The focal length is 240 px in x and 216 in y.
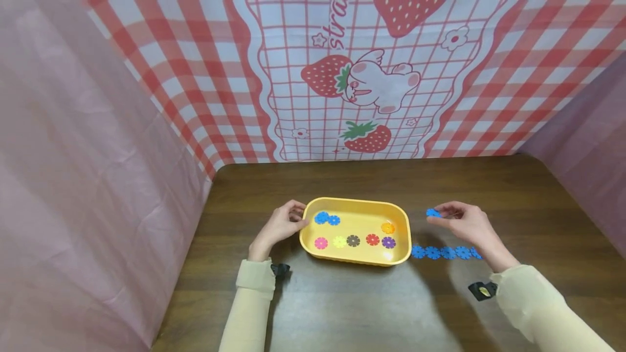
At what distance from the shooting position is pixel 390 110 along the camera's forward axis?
573 mm

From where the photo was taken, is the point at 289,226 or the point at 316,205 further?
the point at 316,205

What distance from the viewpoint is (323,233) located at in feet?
1.989

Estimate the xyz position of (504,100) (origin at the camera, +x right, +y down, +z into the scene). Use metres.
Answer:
(0.474, -0.199, 0.573)

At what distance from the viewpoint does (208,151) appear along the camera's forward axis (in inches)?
27.75

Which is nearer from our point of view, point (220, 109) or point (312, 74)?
point (312, 74)

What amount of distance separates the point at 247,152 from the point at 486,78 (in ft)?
2.117

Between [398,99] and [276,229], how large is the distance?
1.386ft

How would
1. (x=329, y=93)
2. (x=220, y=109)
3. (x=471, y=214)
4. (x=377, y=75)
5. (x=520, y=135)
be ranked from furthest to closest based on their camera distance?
(x=520, y=135)
(x=220, y=109)
(x=329, y=93)
(x=377, y=75)
(x=471, y=214)

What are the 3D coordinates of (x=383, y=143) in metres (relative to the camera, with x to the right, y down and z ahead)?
(0.220, -0.101, 0.690)

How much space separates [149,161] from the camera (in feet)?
1.488

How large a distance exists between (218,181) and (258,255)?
34.8 centimetres

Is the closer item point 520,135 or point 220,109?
point 220,109

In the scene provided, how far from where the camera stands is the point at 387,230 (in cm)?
59.6

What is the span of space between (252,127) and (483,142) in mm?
665

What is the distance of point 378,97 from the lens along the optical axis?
537 mm

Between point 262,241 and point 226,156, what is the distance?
39.3 centimetres

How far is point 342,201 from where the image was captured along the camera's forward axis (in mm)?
629

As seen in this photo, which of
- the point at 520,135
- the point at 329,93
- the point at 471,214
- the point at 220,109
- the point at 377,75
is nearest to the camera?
the point at 471,214

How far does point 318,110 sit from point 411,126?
25.3 cm

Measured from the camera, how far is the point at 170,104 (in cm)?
52.8

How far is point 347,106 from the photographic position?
1.852 feet

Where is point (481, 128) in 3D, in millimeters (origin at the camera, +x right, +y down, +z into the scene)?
(473, -141, 645)
